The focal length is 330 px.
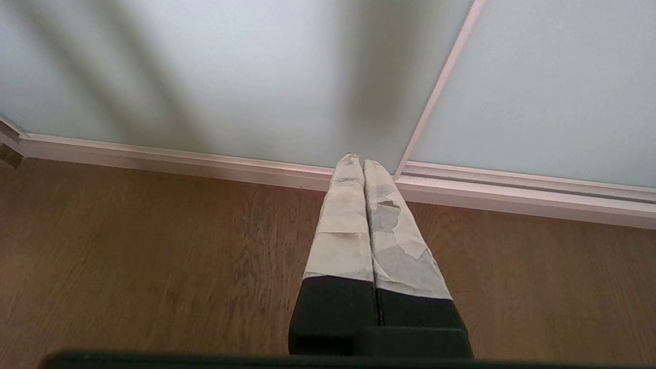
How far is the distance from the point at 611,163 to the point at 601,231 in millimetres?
305

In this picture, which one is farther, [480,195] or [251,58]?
[480,195]

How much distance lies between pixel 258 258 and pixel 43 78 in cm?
47.9

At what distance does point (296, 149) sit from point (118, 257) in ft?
1.433

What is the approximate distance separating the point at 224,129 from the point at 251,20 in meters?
0.265

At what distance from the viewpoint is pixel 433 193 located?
742 mm

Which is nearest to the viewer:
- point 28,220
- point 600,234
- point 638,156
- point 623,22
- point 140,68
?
point 623,22

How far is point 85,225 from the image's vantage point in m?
0.704

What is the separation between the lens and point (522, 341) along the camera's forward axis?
2.211ft

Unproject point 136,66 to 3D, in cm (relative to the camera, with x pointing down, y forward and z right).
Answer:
(-17.3, 47.2, -27.9)

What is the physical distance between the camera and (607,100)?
1.479ft

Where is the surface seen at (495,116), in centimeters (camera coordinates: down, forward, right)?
(-10.5, 48.9, 24.9)

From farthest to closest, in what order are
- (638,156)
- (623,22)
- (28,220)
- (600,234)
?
1. (600,234)
2. (28,220)
3. (638,156)
4. (623,22)

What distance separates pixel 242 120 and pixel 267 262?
0.994ft

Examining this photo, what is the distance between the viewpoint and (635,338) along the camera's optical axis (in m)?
0.690

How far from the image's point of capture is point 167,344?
24.05 inches

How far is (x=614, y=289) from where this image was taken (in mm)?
740

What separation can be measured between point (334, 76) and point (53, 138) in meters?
0.661

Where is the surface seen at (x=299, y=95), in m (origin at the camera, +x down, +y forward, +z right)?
(-0.136, 0.493, -0.045)

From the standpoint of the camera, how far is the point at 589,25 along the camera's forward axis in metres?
0.351

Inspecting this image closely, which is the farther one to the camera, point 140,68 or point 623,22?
point 140,68

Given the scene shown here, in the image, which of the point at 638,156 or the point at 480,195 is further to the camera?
the point at 480,195

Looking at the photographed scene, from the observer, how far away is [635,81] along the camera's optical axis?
0.419 m
